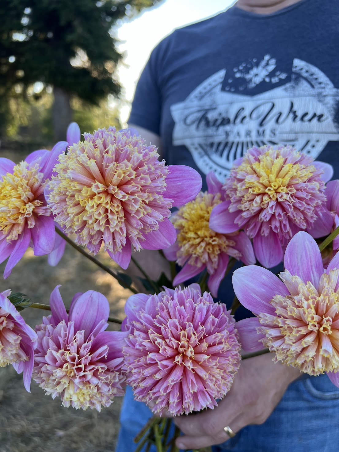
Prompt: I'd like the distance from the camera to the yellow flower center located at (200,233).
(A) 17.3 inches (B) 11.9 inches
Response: A

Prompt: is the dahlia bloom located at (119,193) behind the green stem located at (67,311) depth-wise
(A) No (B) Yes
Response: A

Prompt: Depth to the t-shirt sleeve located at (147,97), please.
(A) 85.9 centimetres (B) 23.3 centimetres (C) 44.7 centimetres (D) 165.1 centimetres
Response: A

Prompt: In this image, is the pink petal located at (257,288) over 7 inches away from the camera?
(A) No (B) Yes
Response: B

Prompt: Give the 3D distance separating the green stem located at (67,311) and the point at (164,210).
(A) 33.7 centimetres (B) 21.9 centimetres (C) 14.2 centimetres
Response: C

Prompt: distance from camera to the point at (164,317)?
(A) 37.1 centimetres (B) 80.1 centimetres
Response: A

